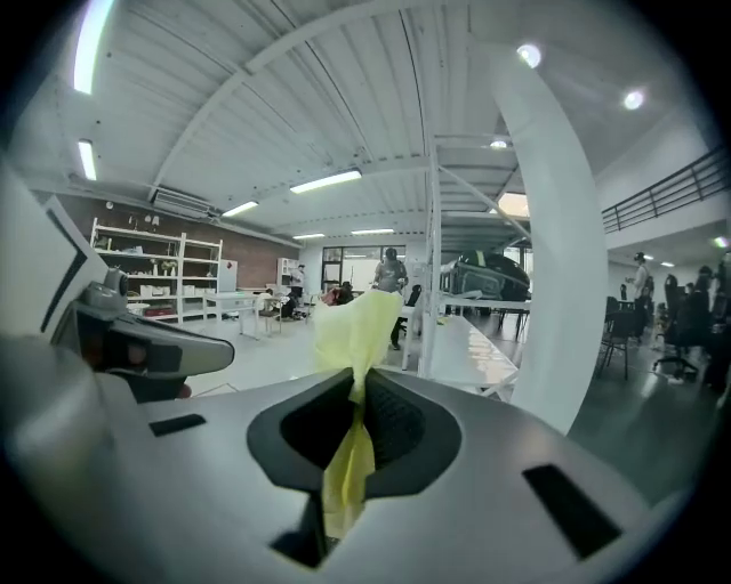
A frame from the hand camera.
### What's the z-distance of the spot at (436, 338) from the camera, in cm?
The spot at (436, 338) sits about 142.2 cm away.

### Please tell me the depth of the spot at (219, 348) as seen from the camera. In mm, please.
The spot at (219, 348) sits about 110 mm away.

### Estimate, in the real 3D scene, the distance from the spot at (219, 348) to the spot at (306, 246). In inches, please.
Around 213.1 in, point to point.

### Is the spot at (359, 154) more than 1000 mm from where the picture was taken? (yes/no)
yes

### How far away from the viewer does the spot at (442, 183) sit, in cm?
The spot at (442, 183) sits about 112.7 cm away.

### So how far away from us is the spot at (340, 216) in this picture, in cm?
It's roughly 444.2 cm from the lens.

